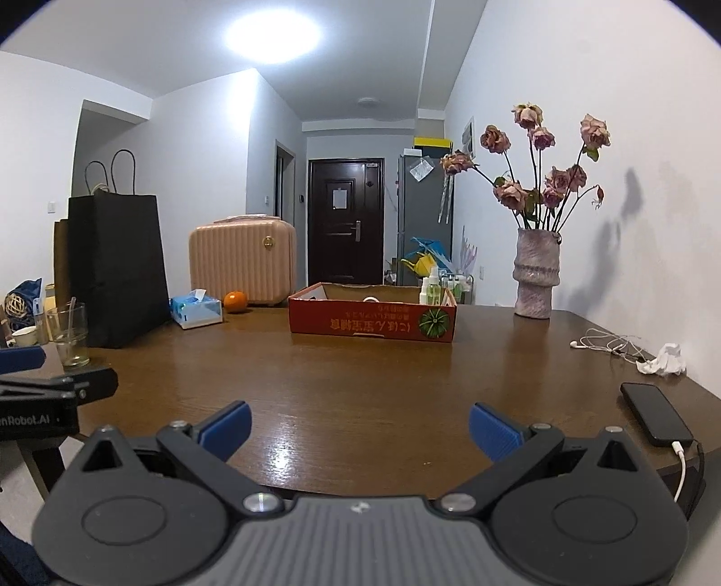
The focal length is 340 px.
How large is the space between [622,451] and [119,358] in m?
0.668

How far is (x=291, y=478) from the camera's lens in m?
0.260

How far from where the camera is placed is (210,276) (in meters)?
0.870

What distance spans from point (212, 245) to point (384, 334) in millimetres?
558

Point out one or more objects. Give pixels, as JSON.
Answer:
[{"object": "phone", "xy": [656, 419]}]

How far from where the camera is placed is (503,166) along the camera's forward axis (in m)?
1.587

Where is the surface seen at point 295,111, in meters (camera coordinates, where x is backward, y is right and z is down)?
(-3.854, -0.919, -2.929)

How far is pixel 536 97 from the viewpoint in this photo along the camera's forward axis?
1.007 m

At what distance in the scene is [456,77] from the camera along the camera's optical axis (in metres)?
2.440

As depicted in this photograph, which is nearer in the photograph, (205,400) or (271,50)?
(205,400)

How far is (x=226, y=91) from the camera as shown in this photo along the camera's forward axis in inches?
101.05

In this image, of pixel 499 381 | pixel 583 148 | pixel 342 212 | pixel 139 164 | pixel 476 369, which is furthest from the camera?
pixel 342 212

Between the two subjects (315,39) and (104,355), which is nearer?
(104,355)

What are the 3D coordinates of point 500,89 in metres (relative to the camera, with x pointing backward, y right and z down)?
(-1.415, 0.776, -1.326)

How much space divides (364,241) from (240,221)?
424.6cm

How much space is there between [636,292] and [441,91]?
10.739 feet

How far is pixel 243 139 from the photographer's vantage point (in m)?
2.699

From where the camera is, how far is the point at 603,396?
1.246 feet
